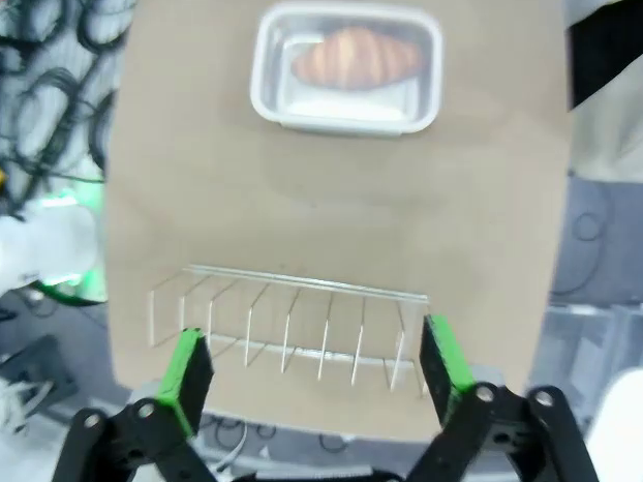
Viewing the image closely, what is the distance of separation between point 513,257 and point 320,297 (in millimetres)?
238

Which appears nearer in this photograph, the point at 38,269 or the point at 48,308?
the point at 38,269

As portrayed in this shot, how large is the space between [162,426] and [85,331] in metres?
1.828

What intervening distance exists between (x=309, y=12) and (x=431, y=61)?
0.138 metres

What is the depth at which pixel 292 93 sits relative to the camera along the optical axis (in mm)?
415

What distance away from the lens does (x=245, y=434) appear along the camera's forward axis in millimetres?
1509

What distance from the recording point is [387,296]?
1.421ft

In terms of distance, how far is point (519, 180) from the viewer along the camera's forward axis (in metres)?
0.399

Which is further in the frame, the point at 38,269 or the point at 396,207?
the point at 38,269

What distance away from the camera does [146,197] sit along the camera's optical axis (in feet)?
1.489

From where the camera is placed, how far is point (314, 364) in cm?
45.6

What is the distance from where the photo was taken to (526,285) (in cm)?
41.3

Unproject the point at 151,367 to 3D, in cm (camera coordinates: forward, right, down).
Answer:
(48.6, -24.7, 18.2)

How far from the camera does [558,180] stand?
39.2 cm

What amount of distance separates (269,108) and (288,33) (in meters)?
0.109

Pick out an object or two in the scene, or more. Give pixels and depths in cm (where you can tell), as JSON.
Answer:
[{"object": "bread roll", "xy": [355, 57], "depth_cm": 35.8}, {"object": "wire rack", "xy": [294, 324]}]

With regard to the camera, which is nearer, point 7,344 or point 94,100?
point 94,100

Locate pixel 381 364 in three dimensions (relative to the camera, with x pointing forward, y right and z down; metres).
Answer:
(0.446, 0.075, 0.153)
